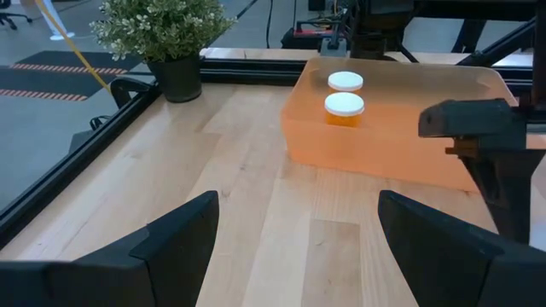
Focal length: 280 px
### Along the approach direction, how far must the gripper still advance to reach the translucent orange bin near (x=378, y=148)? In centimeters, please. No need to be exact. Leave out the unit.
18

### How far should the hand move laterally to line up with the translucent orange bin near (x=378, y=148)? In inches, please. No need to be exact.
right: 4

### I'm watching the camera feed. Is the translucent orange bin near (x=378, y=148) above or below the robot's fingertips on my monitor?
above

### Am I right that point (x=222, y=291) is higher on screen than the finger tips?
no

